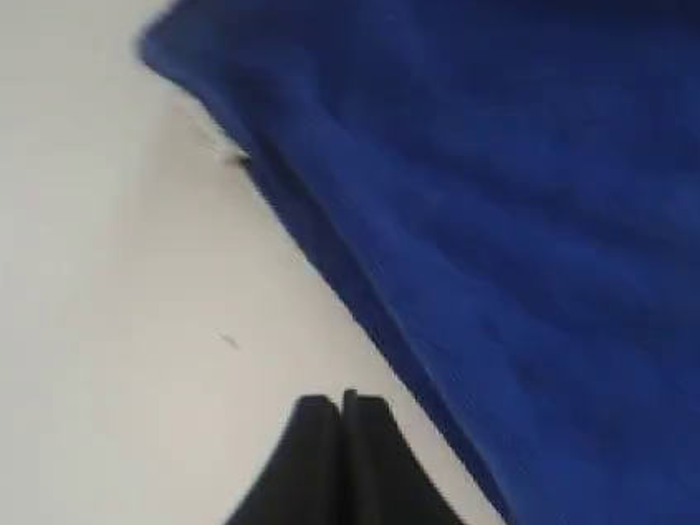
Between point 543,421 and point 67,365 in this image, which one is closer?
point 543,421

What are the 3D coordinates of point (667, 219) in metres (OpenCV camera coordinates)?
(0.092, -0.013, 0.239)

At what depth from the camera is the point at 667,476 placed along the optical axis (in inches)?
9.34

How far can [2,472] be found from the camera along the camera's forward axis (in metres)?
0.29

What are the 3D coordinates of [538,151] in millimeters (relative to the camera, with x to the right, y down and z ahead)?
(56, -33, 245)

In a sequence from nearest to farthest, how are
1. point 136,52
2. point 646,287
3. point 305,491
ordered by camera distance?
point 305,491
point 646,287
point 136,52

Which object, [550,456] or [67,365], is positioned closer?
[550,456]

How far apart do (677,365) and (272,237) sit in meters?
0.13

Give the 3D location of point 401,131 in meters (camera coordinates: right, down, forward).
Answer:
(0.016, -0.041, 0.253)

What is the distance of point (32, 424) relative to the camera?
0.29m

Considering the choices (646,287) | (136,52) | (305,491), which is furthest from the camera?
(136,52)

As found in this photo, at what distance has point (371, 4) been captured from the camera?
256mm

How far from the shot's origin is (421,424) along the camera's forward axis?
269 millimetres

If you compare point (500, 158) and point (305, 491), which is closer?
point (305, 491)

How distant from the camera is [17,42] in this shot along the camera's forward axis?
0.958 feet

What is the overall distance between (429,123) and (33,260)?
0.15 meters

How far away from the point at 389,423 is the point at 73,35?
0.763 ft

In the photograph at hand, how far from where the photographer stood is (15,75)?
0.29 meters

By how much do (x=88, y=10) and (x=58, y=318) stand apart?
0.362 feet

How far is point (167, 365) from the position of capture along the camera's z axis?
28.2cm

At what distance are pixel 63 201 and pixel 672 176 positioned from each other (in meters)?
0.20

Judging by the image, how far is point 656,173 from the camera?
0.24m

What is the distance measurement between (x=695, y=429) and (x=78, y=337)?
20.2cm
